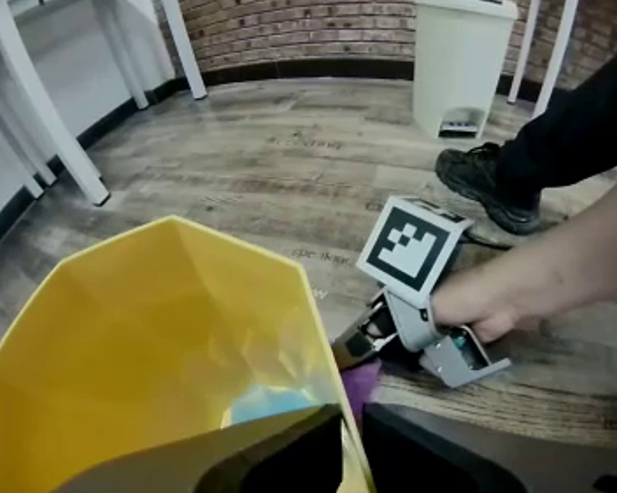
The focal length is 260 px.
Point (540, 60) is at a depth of 30.7 inches.
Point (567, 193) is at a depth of 20.2 inches.
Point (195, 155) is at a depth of 34.3 inches.
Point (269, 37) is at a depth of 47.6 inches.
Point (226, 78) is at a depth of 56.7 inches.
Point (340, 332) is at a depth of 15.2 inches.
